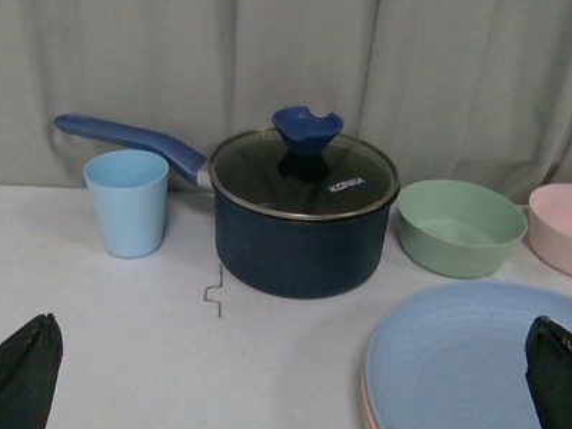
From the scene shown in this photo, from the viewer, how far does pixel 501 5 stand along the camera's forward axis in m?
0.526

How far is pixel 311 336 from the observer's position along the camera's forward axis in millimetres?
466

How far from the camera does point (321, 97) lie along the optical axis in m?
0.566

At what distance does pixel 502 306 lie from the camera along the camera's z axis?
0.480 meters

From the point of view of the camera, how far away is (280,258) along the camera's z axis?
0.478 m

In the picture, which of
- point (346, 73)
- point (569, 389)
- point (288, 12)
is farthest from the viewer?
point (346, 73)

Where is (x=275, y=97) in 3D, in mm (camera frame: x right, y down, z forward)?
(-11, -115, 560)

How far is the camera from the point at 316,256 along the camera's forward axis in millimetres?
474

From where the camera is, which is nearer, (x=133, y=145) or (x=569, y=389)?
(x=569, y=389)

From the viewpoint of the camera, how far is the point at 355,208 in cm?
46.4

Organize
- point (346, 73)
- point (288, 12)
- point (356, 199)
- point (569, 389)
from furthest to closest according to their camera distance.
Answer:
point (346, 73)
point (288, 12)
point (356, 199)
point (569, 389)

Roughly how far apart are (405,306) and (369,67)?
23.1 centimetres

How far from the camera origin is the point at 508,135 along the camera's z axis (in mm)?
613

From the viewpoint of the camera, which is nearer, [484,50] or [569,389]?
[569,389]

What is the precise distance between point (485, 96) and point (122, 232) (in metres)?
0.377

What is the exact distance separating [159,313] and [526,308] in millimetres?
299

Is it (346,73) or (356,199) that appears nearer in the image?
(356,199)

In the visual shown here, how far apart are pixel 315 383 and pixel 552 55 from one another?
38.4 centimetres

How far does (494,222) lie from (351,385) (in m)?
0.257

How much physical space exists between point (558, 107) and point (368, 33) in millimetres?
209

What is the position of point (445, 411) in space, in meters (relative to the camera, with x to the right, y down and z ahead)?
(0.107, 0.133, 0.401)

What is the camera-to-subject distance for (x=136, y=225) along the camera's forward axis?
19.98 inches

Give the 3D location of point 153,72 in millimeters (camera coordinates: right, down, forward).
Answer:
(-127, -137, 535)
